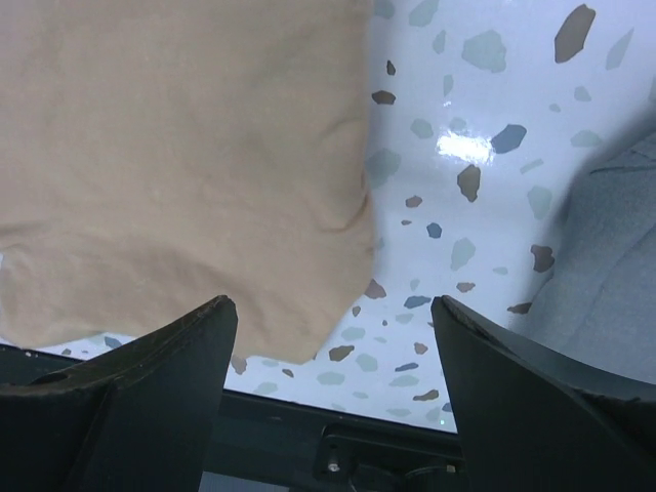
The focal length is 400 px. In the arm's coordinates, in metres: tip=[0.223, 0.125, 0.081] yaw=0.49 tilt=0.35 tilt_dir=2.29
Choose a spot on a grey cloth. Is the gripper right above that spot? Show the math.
Grey cloth: at (592, 313)
Spot straight below the gripper: (344, 217)
Offset right in the picture ≈ 0.128 m
Offset up in the picture ≈ -0.038 m
Picture right, in the arm's axes = (cos(yaw), sin(yaw)) = (cos(0.49), sin(0.49)) = (0.882, 0.471)
Picture up, in the arm's axes = (-sin(yaw), cos(yaw)) = (-0.471, 0.882)
Move = offset right * picture right + offset up * picture up = 0.128 * (0.882, 0.471) + (-0.038) * (-0.471, 0.882) = (0.131, 0.027) m
Goal = tip + move = (0.223, 0.125) + (0.131, 0.027) = (0.354, 0.152) m
Length of the move = sqrt(0.131^2 + 0.027^2) = 0.134 m
Lined up (within 0.02 m)? 0.134 >= 0.02, so no
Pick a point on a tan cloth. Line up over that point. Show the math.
Tan cloth: at (182, 137)
Spot straight below the gripper: (344, 217)
Offset right in the picture ≈ -0.078 m
Offset up in the picture ≈ 0.041 m
Picture right, in the arm's axes = (cos(yaw), sin(yaw)) = (cos(0.49), sin(0.49)) = (0.882, 0.471)
Picture up, in the arm's axes = (-sin(yaw), cos(yaw)) = (-0.471, 0.882)
Move = offset right * picture right + offset up * picture up = -0.078 * (0.882, 0.471) + 0.041 * (-0.471, 0.882) = (-0.088, -0.001) m
Goal = tip + move = (0.223, 0.125) + (-0.088, -0.001) = (0.135, 0.124) m
Length of the move = sqrt((-0.088)^2 + (-0.001)^2) = 0.088 m
Lined up before the move (within 0.02 m)? 0.088 >= 0.02, so no
